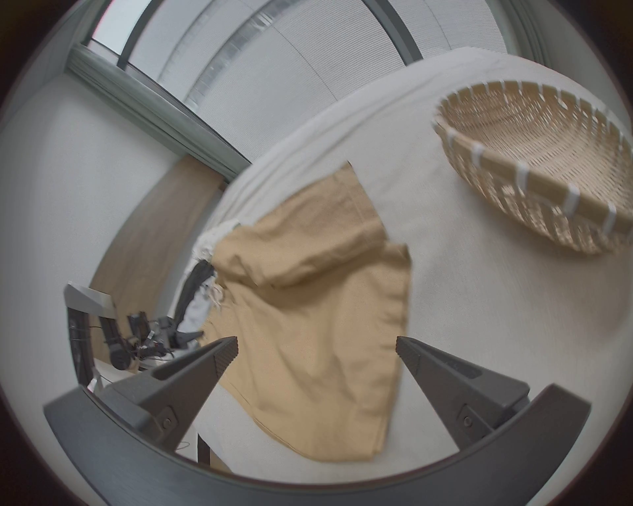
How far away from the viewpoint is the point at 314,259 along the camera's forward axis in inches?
7.84

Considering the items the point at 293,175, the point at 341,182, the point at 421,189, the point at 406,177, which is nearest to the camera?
the point at 421,189

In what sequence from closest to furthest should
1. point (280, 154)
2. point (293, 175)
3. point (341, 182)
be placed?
point (341, 182) → point (293, 175) → point (280, 154)

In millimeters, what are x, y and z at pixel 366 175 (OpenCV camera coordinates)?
(87, -135, 273)

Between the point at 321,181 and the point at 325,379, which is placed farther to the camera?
the point at 321,181

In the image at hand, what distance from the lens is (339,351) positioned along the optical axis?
0.488ft

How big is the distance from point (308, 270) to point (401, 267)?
0.103 m

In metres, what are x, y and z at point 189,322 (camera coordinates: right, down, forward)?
(-0.387, 0.209, 0.428)

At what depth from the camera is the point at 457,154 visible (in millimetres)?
103

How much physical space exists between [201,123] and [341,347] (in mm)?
1594

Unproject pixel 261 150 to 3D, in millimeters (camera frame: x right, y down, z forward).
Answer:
(-434, -820, 1201)

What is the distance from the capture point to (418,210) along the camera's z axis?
0.590 ft

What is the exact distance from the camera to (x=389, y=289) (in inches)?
6.42

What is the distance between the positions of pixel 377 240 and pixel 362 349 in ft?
0.361

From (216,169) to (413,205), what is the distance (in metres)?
1.525

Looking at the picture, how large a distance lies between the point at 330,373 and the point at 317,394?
3.6 cm

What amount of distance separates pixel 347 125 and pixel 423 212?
17.37 inches

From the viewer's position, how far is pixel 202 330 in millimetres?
386

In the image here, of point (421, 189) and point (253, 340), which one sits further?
point (253, 340)

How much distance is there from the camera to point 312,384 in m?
0.159

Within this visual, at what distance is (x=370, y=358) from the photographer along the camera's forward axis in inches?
5.23

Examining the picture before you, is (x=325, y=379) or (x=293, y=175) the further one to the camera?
(x=293, y=175)

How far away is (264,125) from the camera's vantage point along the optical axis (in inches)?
40.76
